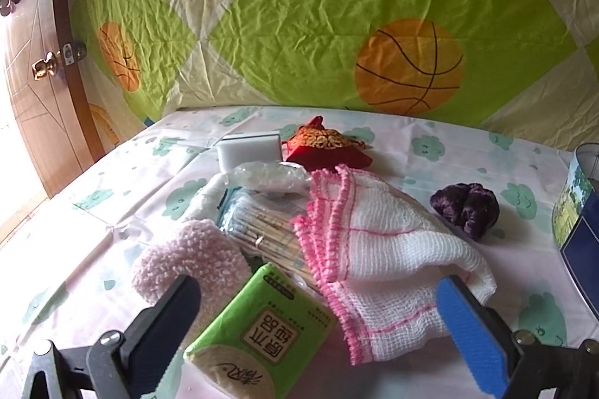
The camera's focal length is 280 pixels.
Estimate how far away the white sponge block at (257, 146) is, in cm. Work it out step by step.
Real size ~ 5.6 cm
Edges: (218, 156), (280, 142)
Apparent size = sqrt((280 - 218)**2 + (156 - 142)**2) = 64 px
Distance from the camera = focal length * real size / apparent size = 280 * 5.6 / 64 = 24.5 cm
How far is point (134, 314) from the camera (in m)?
0.161
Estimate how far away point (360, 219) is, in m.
0.161
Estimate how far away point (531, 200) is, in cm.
23.9
